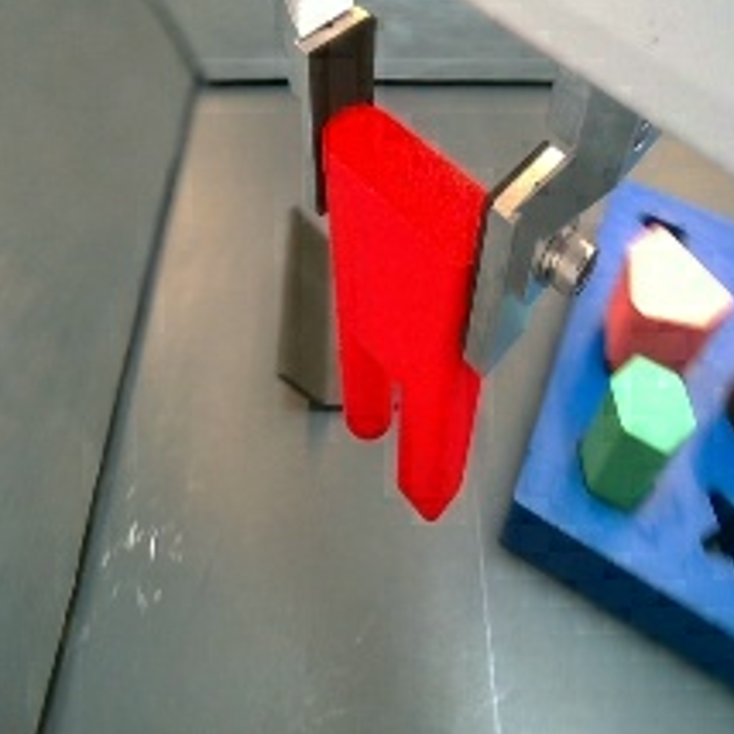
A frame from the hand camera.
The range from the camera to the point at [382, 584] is 32.9 centimeters.
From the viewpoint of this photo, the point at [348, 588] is 32.8 centimeters away.
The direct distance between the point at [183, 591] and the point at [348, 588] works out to 10.1 centimeters.
